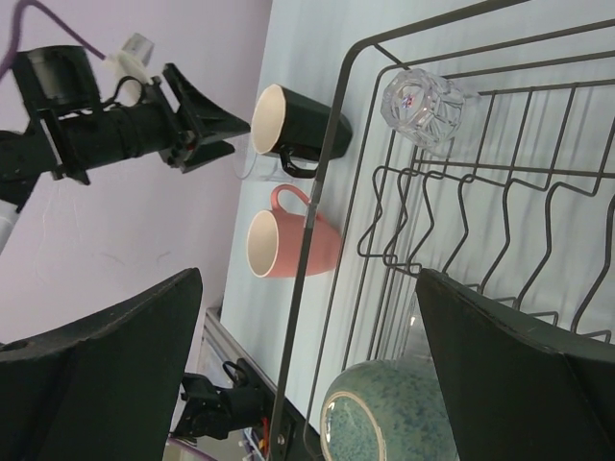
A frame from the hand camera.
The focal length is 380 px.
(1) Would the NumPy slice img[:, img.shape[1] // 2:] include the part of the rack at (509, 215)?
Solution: Yes.
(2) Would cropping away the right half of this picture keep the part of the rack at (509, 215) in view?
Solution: No.
